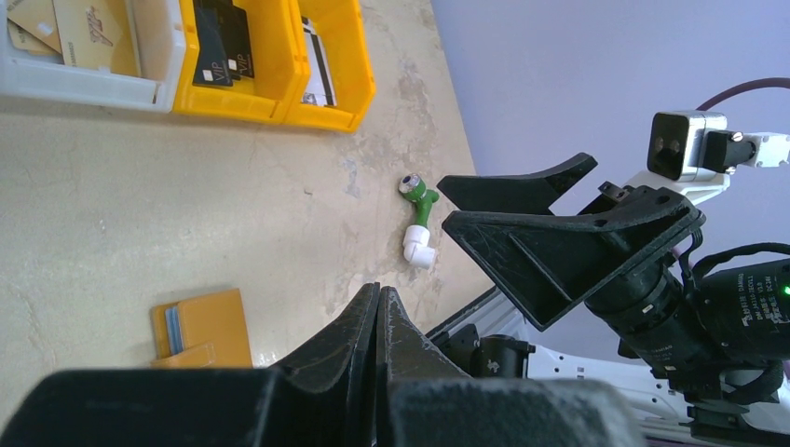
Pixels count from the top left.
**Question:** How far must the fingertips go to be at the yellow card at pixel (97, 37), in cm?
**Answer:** Close to 37.5 centimeters.

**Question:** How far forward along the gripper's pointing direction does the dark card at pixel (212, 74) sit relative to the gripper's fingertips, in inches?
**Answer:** Looks like 12.6 inches.

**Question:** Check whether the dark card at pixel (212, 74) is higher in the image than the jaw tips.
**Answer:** Yes.

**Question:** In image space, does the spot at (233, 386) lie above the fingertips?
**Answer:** No.

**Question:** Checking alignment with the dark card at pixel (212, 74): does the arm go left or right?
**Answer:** Should be left.

